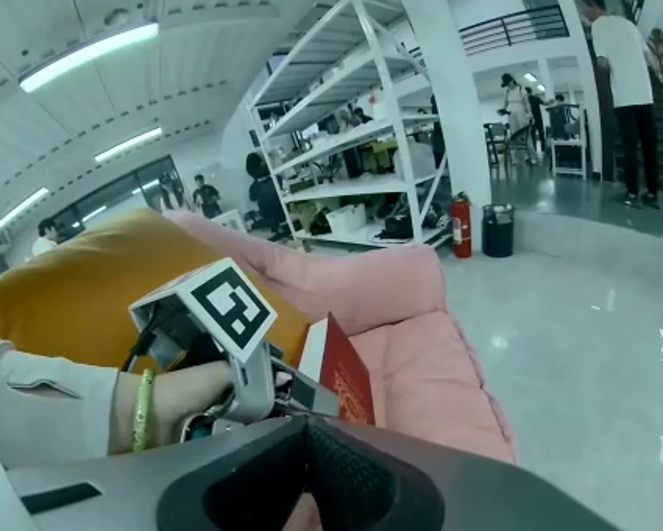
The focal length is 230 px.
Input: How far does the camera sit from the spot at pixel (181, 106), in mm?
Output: 3282 millimeters
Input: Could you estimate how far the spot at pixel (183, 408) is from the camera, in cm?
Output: 10.7 centimeters
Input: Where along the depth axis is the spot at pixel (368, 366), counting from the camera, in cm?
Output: 45.0 centimeters
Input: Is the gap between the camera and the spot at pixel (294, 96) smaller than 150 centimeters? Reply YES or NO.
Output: NO
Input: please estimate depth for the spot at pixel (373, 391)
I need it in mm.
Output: 401 millimeters
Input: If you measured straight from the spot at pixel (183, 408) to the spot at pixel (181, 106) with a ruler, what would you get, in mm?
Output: 4886 millimeters
